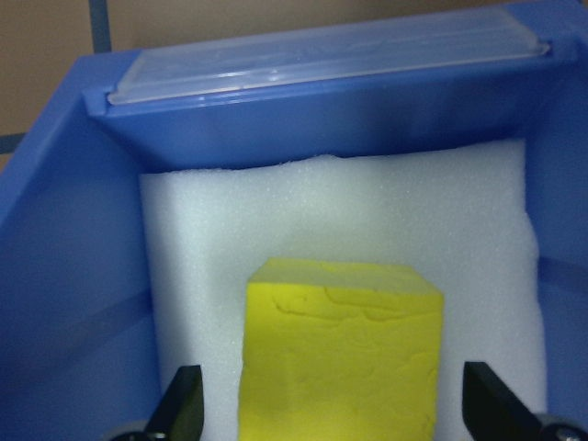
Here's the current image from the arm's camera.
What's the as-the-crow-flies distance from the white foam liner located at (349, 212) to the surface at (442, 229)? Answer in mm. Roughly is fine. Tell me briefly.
41 millimeters or so.

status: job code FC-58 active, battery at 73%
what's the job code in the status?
FC-58

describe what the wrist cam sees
A yellow block sits on a white foam sheet inside a blue plastic bin, with dark gripper fingers at the bottom edge.

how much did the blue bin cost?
Can't tell from a photo.

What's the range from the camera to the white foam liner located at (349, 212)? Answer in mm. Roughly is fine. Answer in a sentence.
The camera is 188 millimeters from the white foam liner located at (349, 212).

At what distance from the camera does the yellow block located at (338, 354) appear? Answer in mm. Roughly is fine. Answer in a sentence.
Its depth is about 128 millimeters.

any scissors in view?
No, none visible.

